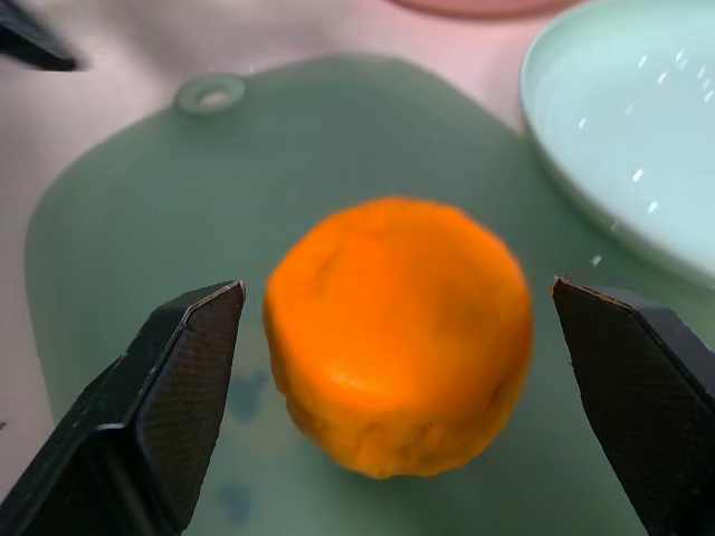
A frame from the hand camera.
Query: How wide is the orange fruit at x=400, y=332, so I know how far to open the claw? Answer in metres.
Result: ~0.051 metres.
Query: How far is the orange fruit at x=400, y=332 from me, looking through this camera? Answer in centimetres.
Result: ~8.1 centimetres.
